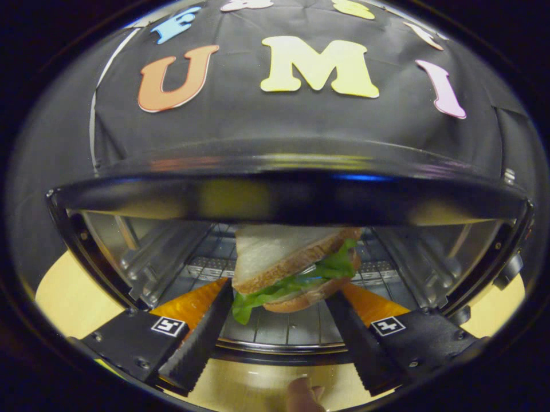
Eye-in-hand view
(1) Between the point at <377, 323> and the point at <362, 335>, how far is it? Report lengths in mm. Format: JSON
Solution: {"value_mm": 10}
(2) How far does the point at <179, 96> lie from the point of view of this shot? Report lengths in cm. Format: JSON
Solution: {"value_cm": 34.2}
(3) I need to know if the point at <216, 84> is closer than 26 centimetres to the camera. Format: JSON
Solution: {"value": false}
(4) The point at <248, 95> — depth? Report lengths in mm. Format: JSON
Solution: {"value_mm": 353}
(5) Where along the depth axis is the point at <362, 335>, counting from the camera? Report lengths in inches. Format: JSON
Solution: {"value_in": 2.4}
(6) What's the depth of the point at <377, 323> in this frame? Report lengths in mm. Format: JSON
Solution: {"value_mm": 64}
